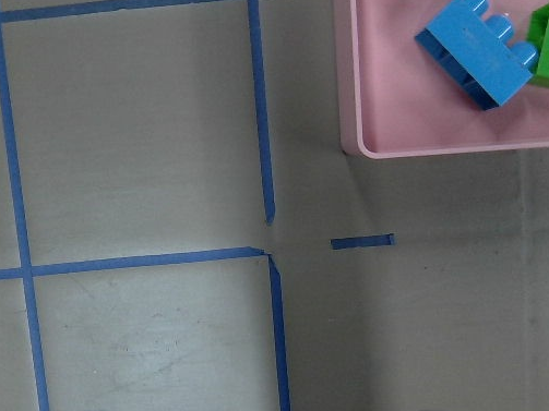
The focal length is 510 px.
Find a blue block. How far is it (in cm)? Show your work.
Pixel: (467, 46)
Endpoints: (443, 9), (519, 90)
Apparent size = √((519 - 443)² + (90 - 9)²) = 111 px
True size ≈ 9.5 cm
Depth = focal length · true size / apparent size = 510 · 9.5 / 111 = 43.6 cm
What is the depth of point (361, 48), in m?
0.46
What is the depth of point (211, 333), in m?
0.50
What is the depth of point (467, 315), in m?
0.49
